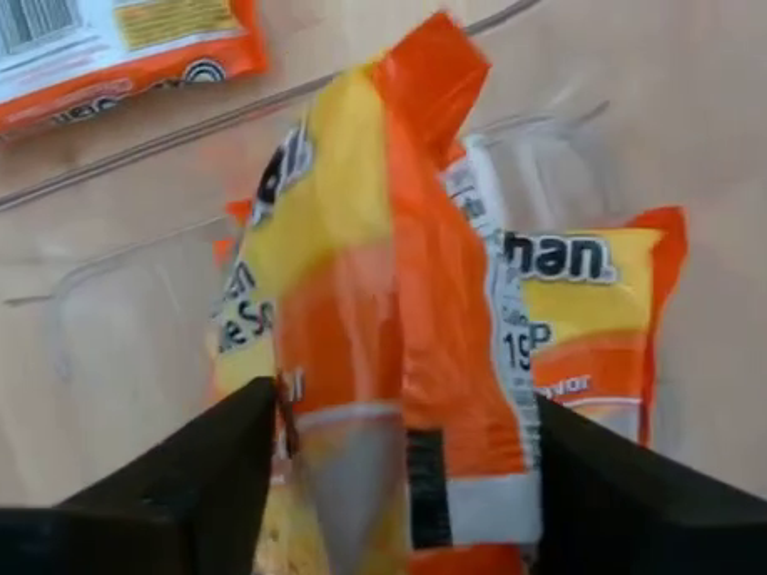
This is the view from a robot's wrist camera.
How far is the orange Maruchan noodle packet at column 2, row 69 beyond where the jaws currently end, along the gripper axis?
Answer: 93 mm.
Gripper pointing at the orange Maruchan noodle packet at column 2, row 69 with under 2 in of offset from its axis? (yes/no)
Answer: No.
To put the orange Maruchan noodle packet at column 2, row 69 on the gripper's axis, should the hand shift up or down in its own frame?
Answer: Up.
